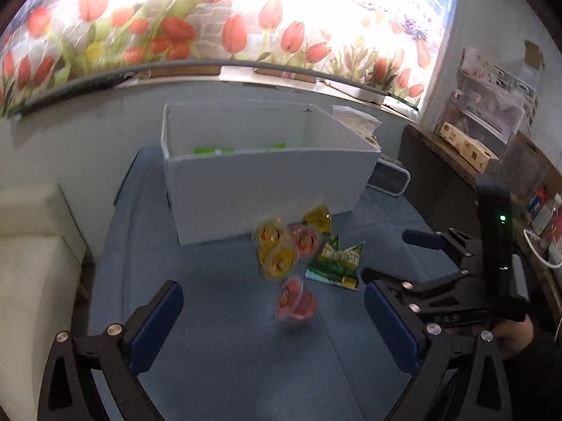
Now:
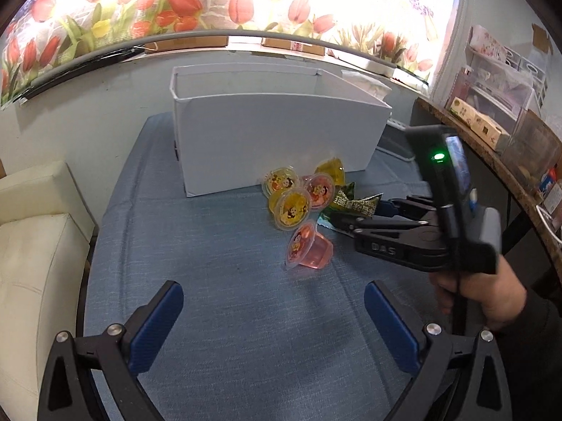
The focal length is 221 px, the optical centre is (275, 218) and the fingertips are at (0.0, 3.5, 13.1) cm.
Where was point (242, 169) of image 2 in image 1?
[232, 221]
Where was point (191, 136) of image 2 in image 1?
[183, 195]
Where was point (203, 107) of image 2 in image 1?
[194, 168]
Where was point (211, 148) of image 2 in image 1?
[202, 204]
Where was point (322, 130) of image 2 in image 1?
[310, 181]
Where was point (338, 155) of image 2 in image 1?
[325, 200]
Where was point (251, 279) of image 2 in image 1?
[242, 327]
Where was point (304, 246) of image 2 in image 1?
[291, 300]
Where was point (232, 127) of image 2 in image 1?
[223, 185]
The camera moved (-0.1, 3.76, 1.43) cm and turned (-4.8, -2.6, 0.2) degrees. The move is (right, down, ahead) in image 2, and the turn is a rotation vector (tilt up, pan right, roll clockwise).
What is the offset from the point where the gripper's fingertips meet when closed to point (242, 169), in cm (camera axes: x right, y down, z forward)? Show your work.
In image 1: (232, 221)
Lens distortion: small
With the camera's turn undone = (232, 221) rotated by (4.8, 2.6, -0.2) degrees = (242, 203)
Disparity in y = 203 - 169 = 34 px
Pixels from centre = 203 - 218 = -15 px
Depth = (focal length × move down - pixels from centre × move ahead) / disparity = (221 × 3.76 - (-15) × 1.43) / 34 = (830.96 - (-21.45)) / 34 = 852.41 / 34 = 25.1 cm
Right of the camera ≈ -3.9 cm
Down from the camera ≈ -5.7 cm
From the fingertips = (right, down, depth) - fingertips = (-3.9, -5.7, 25.1) - (0.0, 3.5, 13.1) = (-3.9, -9.2, 12.0) cm
Would closing now pinch that exact spot? no
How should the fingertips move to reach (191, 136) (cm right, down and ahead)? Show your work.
In image 1: (183, 195)
Lens distortion: too large to triangulate
Estimated depth ≈ 19.2 cm
Right of the camera ≈ -8.2 cm
Down from the camera ≈ -7.9 cm
From the fingertips = (right, down, depth) - fingertips = (-8.2, -7.9, 19.2) - (0.0, 3.5, 13.1) = (-8.2, -11.4, 6.1) cm
Would closing now pinch that exact spot? no
